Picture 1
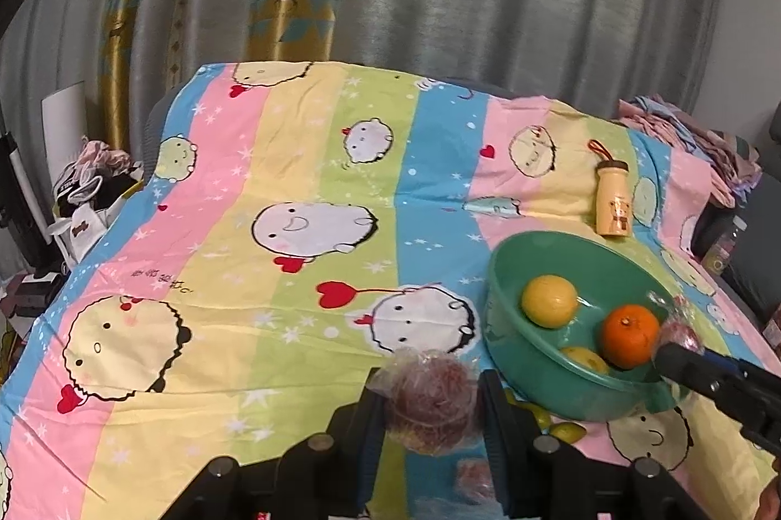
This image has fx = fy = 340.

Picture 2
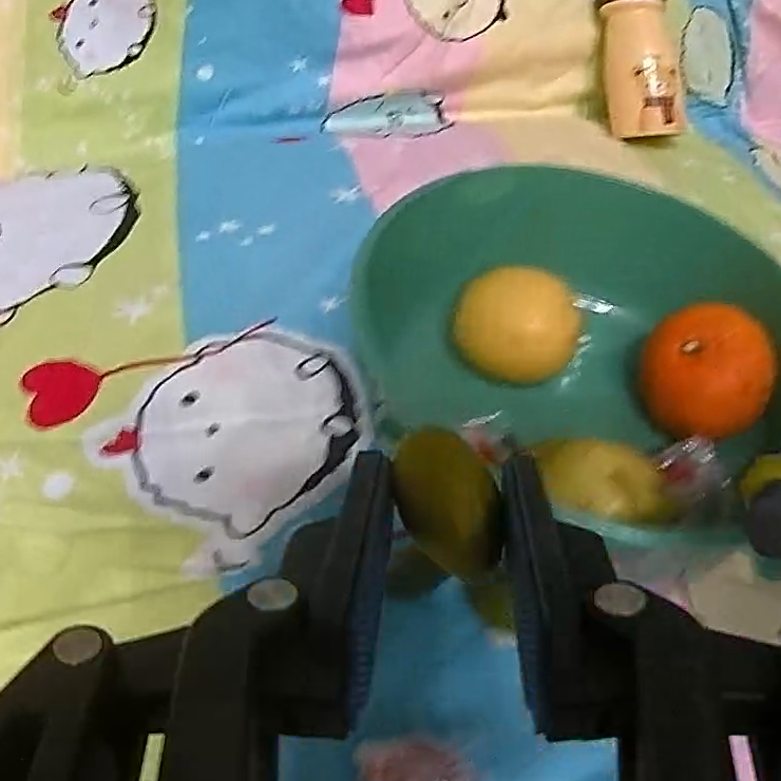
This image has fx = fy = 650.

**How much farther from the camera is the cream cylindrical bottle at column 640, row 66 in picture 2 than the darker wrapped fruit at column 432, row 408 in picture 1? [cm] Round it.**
41 cm.

